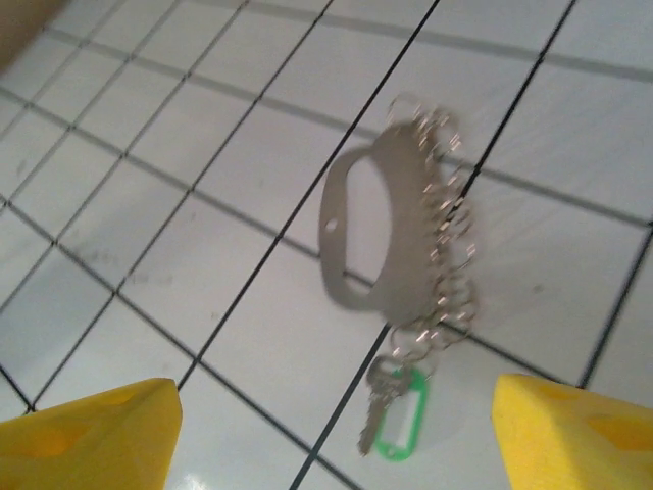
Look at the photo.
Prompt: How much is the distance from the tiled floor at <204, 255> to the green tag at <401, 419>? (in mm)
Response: 180 millimetres

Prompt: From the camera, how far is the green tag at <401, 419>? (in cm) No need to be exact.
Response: 22 centimetres

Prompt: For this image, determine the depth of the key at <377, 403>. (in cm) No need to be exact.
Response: 22 centimetres

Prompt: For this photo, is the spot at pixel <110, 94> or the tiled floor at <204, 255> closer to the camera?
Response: the tiled floor at <204, 255>

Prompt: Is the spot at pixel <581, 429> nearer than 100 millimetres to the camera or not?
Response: yep

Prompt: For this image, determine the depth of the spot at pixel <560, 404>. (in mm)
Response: 73 millimetres

